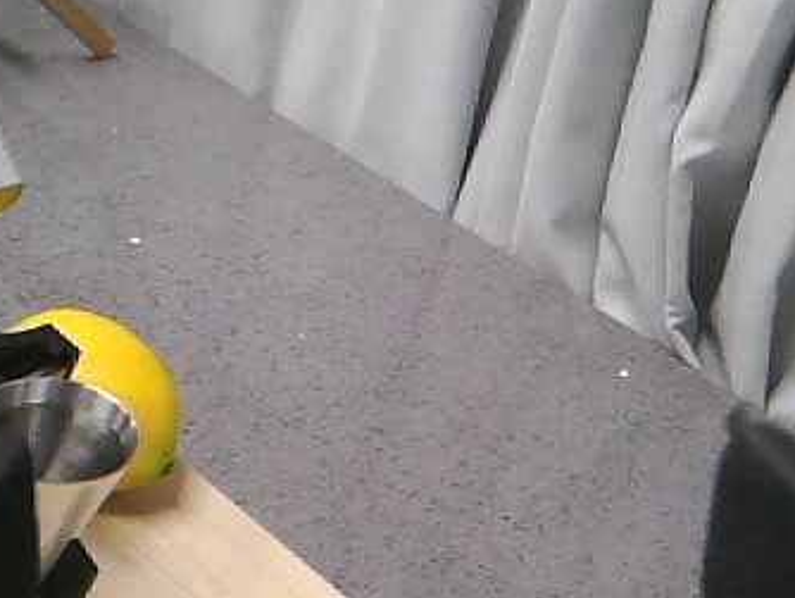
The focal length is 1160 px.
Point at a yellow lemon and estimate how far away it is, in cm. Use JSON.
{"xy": [115, 363], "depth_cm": 46.6}
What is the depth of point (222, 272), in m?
0.692
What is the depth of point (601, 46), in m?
0.703
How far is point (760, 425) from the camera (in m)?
0.114
